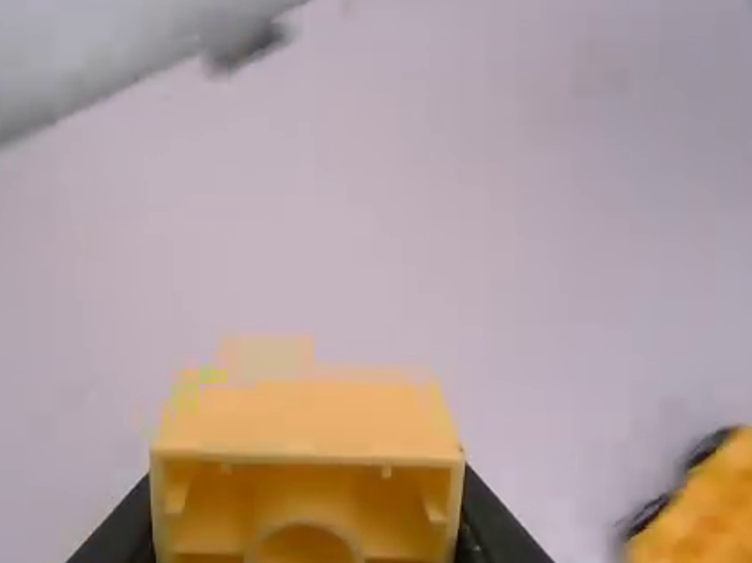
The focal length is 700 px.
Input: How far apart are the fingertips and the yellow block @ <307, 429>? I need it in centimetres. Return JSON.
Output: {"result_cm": 2.7}
